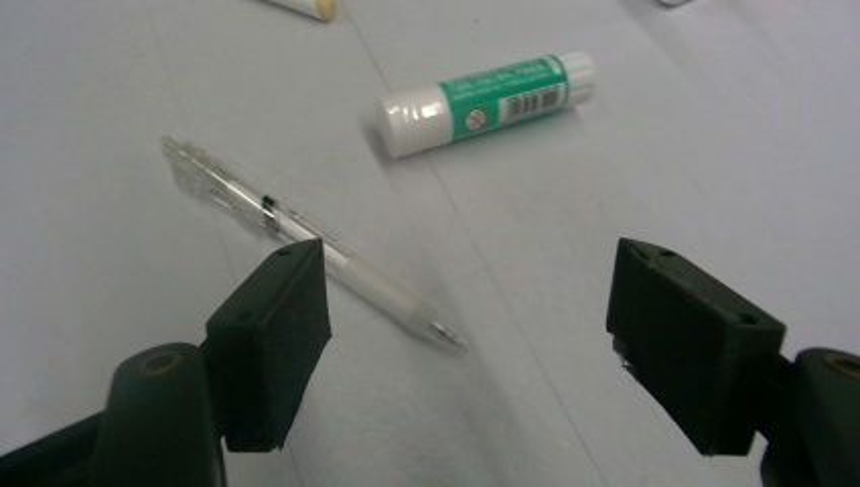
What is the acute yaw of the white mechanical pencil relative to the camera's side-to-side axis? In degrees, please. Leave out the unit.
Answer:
33
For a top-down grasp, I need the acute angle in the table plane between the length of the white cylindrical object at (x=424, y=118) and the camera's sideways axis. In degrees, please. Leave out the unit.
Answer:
21
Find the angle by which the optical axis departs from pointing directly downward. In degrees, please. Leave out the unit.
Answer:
23
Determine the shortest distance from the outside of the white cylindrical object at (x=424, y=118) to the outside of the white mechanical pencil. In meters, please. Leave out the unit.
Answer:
0.041
